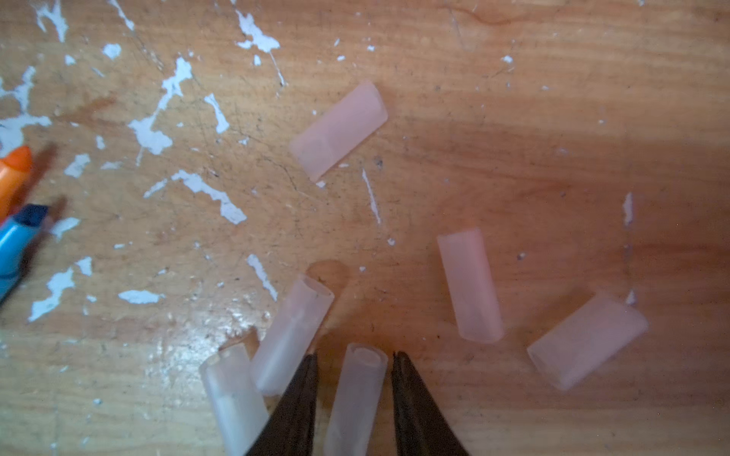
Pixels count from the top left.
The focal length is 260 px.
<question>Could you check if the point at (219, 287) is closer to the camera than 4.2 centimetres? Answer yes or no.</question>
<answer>no</answer>
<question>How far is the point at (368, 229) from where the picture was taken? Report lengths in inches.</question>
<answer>3.9 inches</answer>
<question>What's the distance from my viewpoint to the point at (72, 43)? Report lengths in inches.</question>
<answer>3.9 inches</answer>
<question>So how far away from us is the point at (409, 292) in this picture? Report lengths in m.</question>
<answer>0.100 metres</answer>
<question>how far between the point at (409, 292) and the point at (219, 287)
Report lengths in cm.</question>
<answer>7.3 centimetres</answer>
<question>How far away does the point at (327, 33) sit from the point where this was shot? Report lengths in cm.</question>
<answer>10.2 centimetres</answer>
